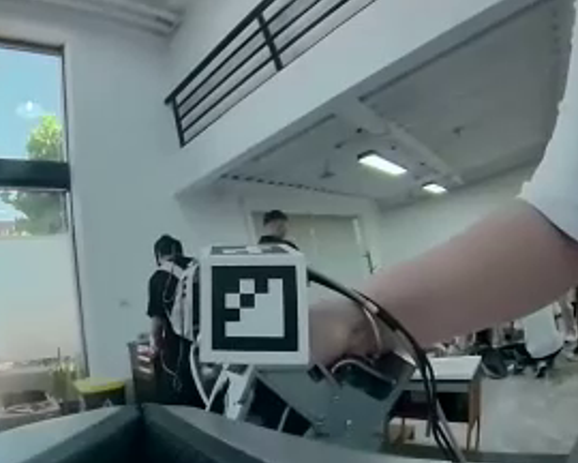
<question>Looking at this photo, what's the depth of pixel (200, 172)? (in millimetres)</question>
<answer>About 3563 millimetres.</answer>
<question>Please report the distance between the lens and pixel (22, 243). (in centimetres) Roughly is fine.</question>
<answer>About 241 centimetres.</answer>
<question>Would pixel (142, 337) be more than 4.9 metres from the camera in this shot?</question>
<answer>No.</answer>
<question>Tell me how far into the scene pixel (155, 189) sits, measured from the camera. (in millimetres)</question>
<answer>About 3590 millimetres.</answer>
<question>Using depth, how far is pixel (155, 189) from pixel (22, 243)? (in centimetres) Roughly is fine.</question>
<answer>About 167 centimetres.</answer>
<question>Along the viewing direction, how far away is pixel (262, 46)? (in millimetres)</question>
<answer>About 3123 millimetres.</answer>
